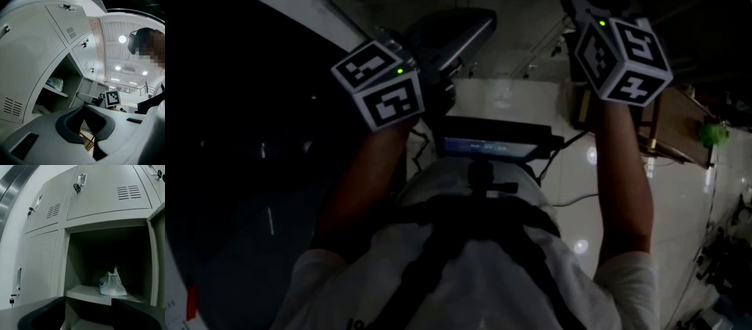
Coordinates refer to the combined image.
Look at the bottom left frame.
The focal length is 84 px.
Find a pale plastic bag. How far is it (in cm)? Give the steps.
Position in the image: (112, 283)
Edge pixels: (99, 289), (121, 281)
Apparent span = √((121 - 99)² + (289 - 281)²) = 23 px
Physical span ≈ 8.1 cm
Depth = focal length · physical span / apparent span = 84 · 8.1 / 23 = 29.6 cm
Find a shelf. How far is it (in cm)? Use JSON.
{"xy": [80, 294], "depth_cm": 25.8}
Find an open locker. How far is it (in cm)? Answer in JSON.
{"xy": [107, 223], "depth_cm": 21.6}
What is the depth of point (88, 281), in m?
0.519
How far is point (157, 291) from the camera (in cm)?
13.9
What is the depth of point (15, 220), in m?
0.364
